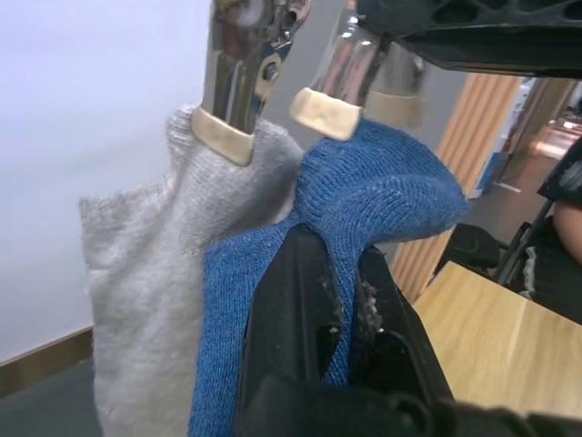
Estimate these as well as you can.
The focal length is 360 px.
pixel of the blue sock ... (x=364, y=196)
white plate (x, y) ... can't see any white plate
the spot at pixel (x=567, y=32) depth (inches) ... 3
